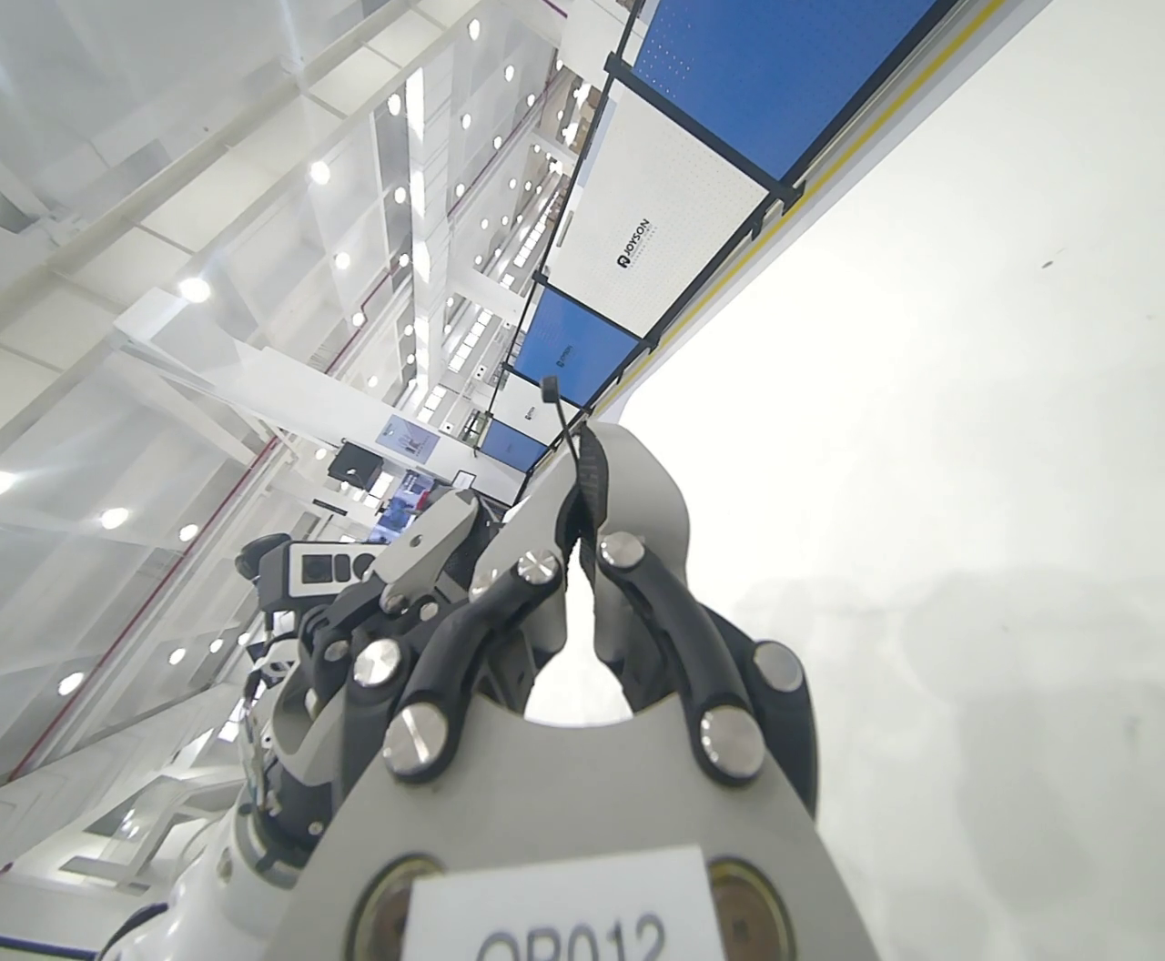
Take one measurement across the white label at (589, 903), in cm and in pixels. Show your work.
Actual span ~ 3.3 cm
Edge pixels: (410, 903), (712, 903)
Apparent span = 712 - 410 = 302 px
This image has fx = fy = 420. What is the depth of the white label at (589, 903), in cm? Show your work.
Depth = focal length * actual span / apparent span = 420 * 3.3 / 302 = 4.6 cm
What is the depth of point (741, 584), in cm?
25.8
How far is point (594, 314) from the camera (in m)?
3.077
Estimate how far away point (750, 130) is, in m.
1.869
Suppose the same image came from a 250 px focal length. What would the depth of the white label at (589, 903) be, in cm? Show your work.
Depth = focal length * actual span / apparent span = 250 * 3.3 / 302 = 2.7 cm
